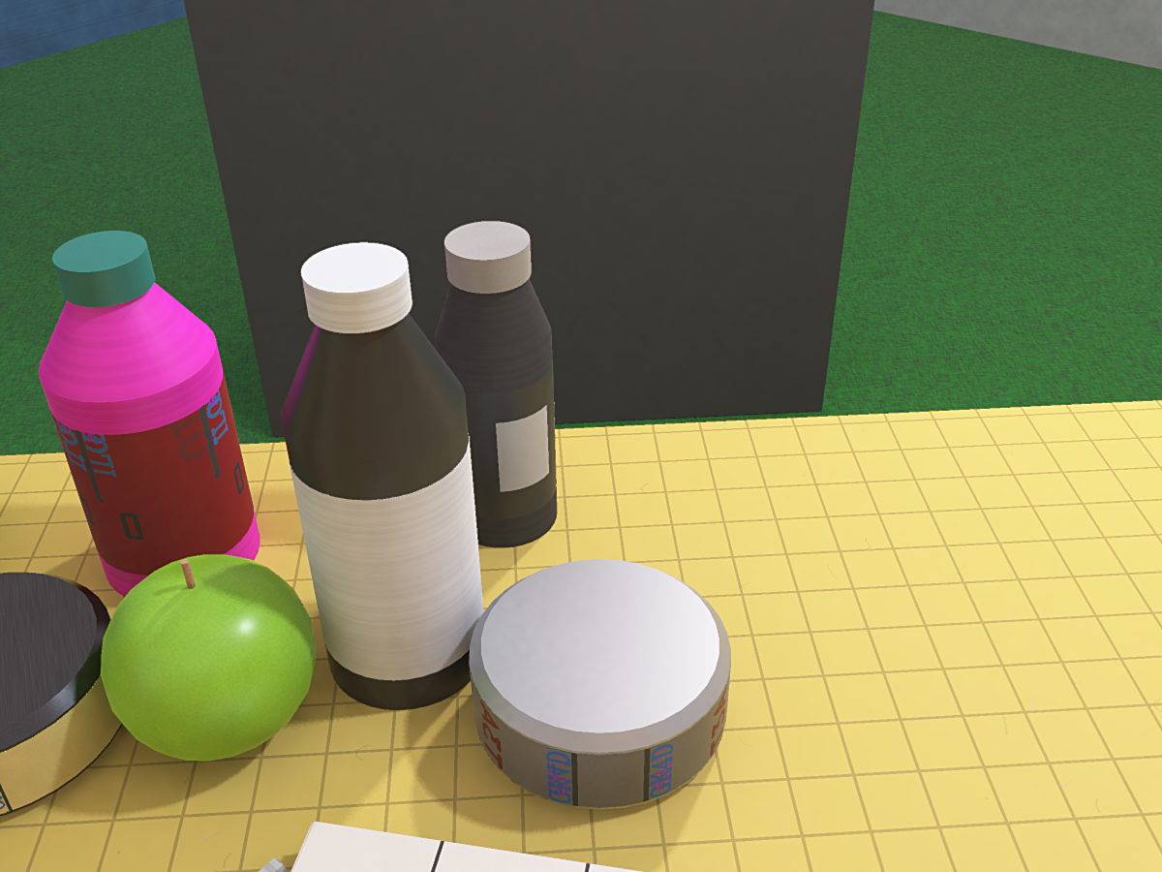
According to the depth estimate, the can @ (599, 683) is 37 cm from the camera.
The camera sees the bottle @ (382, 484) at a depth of 35 cm.
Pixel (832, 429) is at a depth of 54 cm.
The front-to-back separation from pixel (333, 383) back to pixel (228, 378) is 167 cm.
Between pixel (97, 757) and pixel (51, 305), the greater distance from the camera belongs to pixel (51, 305).
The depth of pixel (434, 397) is 35 cm.
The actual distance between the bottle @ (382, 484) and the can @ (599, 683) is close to 9 cm.
